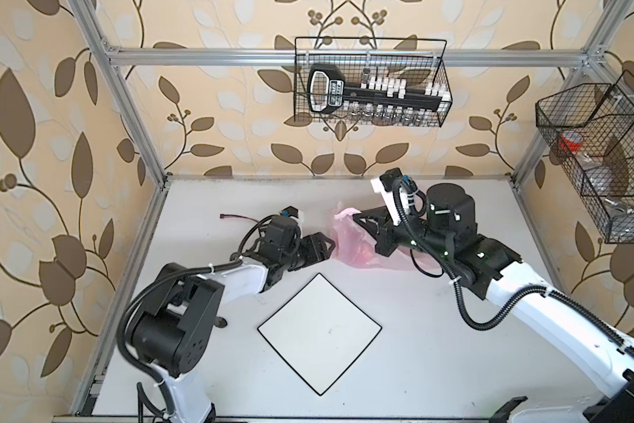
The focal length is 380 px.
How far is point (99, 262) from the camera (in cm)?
95.2
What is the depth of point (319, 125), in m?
1.121
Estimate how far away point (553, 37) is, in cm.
91.3
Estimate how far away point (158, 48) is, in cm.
94.3
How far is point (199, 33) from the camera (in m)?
0.915
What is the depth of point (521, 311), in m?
0.507
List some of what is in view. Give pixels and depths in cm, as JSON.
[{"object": "black wire back basket", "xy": [344, 82], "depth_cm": 84.0}]
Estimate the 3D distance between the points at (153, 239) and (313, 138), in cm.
55.9
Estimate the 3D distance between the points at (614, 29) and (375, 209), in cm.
72.6
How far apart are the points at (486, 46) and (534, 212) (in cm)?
56.3
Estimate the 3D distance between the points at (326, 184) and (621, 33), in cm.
82.9
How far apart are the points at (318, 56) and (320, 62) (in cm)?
1.4
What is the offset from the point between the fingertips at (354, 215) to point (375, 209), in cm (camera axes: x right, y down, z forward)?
3.5, -1.1, -3.7
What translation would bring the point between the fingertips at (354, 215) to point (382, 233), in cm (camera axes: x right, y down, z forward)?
3.8, 3.0, -9.6
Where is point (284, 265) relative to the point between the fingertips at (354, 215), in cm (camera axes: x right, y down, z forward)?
-13.9, 10.1, 2.4
